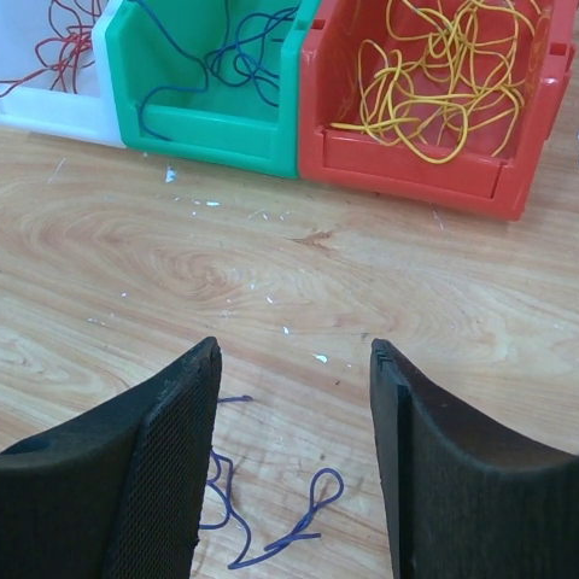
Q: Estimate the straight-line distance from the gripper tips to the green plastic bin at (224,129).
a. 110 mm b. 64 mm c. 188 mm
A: c
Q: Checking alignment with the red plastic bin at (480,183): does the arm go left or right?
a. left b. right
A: b
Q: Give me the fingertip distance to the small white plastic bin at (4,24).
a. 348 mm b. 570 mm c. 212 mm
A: a
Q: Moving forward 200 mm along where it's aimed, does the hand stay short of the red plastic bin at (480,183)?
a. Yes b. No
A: b
